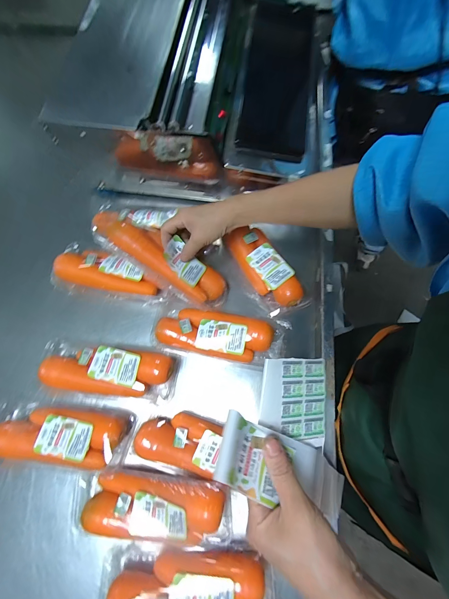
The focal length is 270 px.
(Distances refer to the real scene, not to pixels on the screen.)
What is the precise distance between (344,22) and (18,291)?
2.793 ft

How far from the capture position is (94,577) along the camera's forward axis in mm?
392

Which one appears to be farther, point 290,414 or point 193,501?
point 193,501

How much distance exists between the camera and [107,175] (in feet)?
1.880

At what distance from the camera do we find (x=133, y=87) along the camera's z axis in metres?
0.469

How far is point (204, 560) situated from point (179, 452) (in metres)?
0.136

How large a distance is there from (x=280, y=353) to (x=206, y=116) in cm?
40.9

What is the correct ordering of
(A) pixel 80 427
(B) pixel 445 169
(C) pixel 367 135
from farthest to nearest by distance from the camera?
1. (C) pixel 367 135
2. (A) pixel 80 427
3. (B) pixel 445 169

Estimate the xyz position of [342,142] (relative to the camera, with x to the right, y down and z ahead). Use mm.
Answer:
(284, -379, 659)

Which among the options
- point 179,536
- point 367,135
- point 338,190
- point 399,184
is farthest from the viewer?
point 367,135

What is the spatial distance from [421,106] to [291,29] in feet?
1.198

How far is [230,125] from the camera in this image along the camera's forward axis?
51.5 centimetres

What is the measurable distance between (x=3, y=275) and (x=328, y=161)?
2.354ft

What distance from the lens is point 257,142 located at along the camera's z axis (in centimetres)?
80.2

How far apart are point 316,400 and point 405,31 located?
0.672 metres

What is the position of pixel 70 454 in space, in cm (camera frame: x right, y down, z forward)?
(-22.2, 22.3, 39.3)

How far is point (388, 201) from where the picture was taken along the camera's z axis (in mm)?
266

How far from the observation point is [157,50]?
1.568 ft

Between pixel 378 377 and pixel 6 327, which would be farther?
pixel 6 327

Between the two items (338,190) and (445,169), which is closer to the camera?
(445,169)

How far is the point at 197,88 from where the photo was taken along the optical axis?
1.518 feet

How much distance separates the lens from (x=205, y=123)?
43.4 cm

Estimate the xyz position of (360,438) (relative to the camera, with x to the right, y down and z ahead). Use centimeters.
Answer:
(17.8, 18.1, 35.5)
